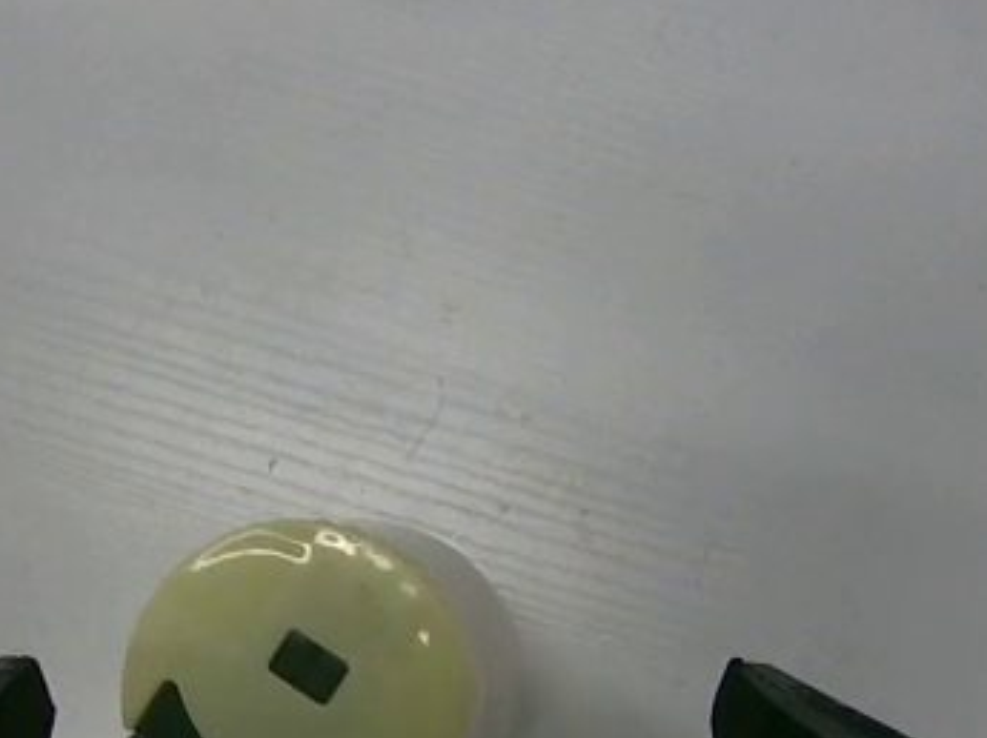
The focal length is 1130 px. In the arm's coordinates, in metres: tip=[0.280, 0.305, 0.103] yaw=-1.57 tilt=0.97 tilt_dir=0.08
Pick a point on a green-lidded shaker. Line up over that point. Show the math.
Green-lidded shaker: at (301, 696)
Spot straight below the gripper: (373, 685)
Error right in the image ≈ -0.009 m
Error up in the image ≈ -0.001 m
Image right, in the arm's axes = (cos(yaw), sin(yaw)) = (cos(-1.57), sin(-1.57)) = (0.001, -1.000)
Image up, in the arm's axes = (-sin(yaw), cos(yaw)) = (1.000, 0.001)
Move = error right × image right + error up × image up = -0.009 × (0.001, -1.000) + (-0.001) × (1.000, 0.001) = (-0.001, 0.009) m
New position = tip + move = (0.280, 0.305) + (-0.001, 0.009) = (0.279, 0.314) m
Distance to move = √((-0.001)² + 0.009²) = 0.009 m
Lined up already (within 0.02 m)? 0.009 < 0.02, so yes
